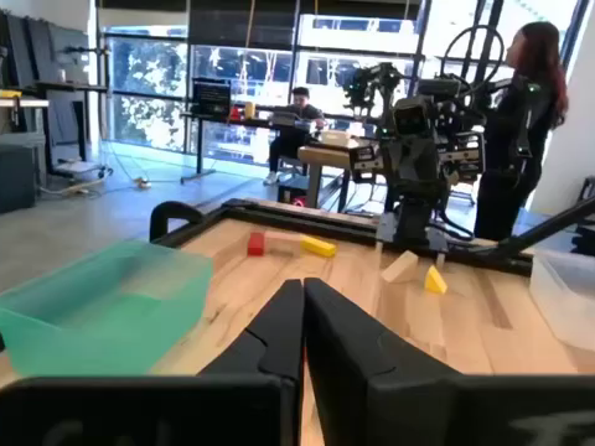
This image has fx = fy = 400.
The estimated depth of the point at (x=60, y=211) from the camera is 3.35m.
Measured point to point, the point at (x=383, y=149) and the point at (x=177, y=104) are 4.68m apart.
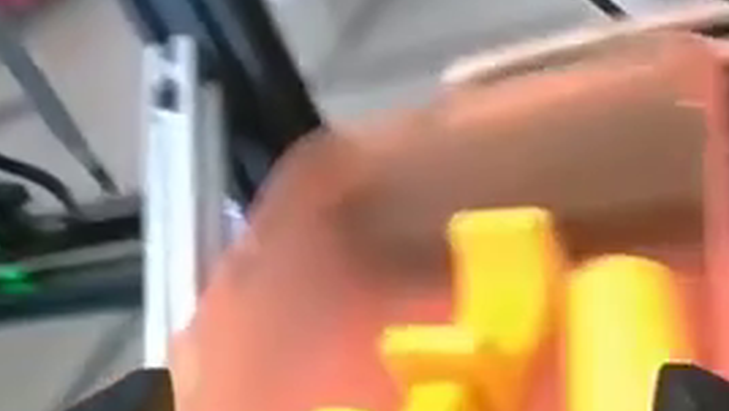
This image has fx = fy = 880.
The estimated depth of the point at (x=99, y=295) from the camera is 0.41m.
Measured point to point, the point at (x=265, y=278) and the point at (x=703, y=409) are 0.16m apart.
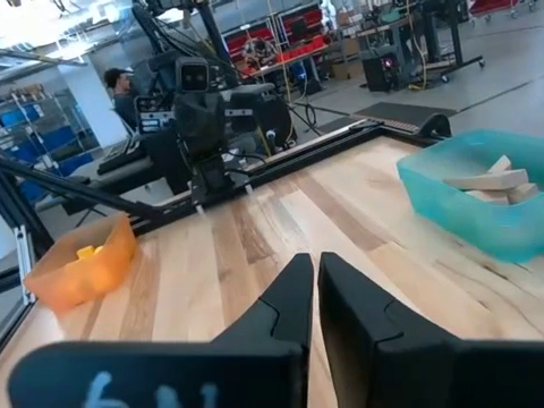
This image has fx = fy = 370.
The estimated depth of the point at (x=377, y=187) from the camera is 0.57m.
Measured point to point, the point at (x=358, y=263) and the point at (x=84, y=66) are 4.42m apart.
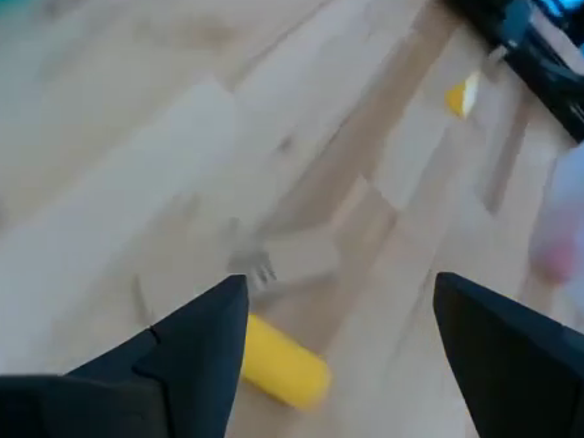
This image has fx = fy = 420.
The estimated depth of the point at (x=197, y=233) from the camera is 0.25m.
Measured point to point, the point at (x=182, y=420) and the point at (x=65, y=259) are 0.17m apart.
